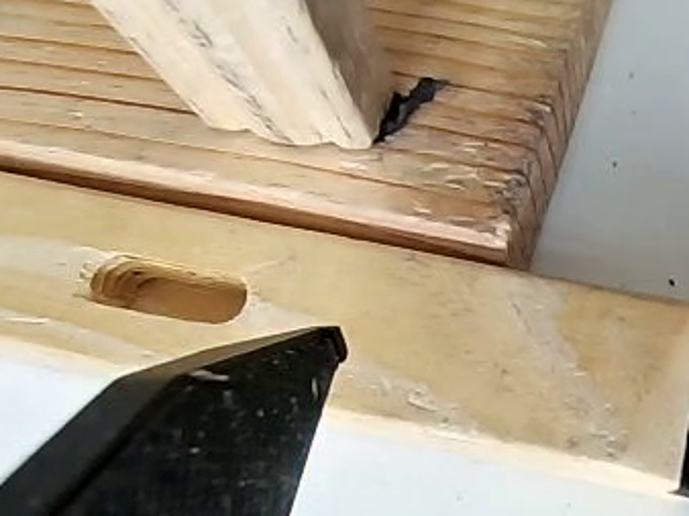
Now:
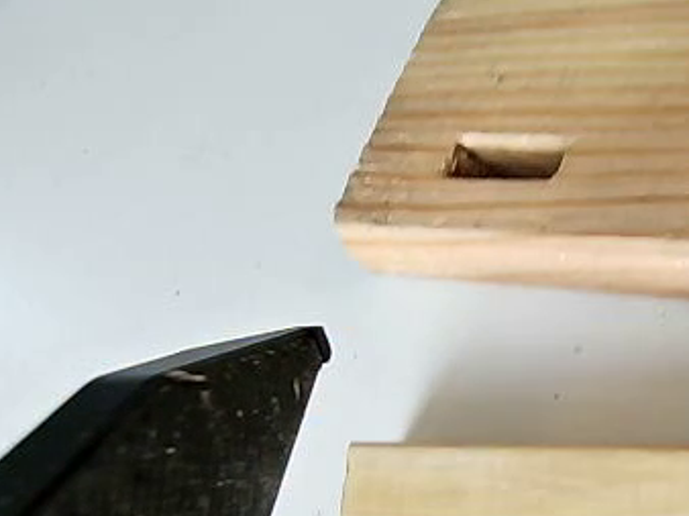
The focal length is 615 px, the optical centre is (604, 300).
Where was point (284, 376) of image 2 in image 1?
on the gripper
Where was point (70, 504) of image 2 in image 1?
on the gripper
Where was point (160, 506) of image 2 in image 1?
on the gripper
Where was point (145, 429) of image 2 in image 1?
on the gripper
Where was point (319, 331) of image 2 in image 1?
on the gripper
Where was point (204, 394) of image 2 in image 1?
on the gripper
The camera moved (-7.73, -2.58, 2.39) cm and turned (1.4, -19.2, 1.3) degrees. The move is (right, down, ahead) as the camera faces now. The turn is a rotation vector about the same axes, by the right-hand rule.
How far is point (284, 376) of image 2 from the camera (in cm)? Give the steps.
Match in image 1: it moves with the camera, so can't triangulate
Depth by eye ≈ 8.7 cm
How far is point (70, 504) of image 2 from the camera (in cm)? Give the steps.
Match in image 1: it moves with the camera, so can't triangulate
Depth by eye ≈ 5.3 cm
